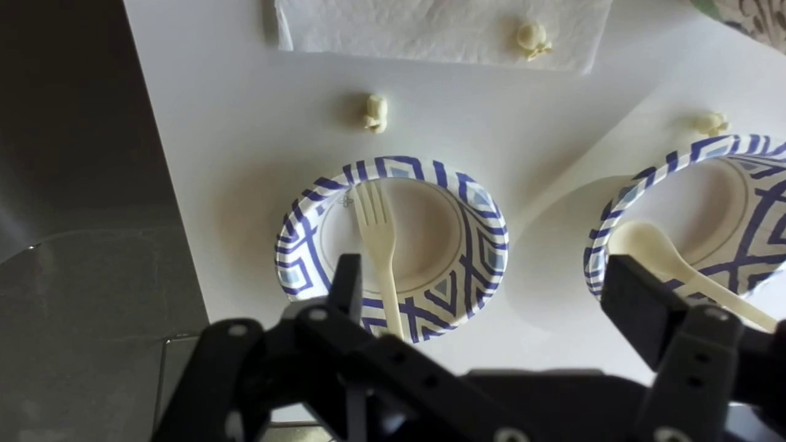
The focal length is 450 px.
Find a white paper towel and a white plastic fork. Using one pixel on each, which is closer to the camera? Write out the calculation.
White paper towel: at (454, 31), depth: about 25.0 cm
White plastic fork: at (372, 209), depth: about 30.6 cm
Depths: 25.0 < 30.6
Closer to the camera: white paper towel
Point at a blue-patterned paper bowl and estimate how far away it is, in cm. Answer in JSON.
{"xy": [438, 306], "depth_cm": 33.5}
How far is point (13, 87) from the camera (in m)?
0.54
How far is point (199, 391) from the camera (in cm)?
8.8
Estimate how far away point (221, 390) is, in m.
0.09
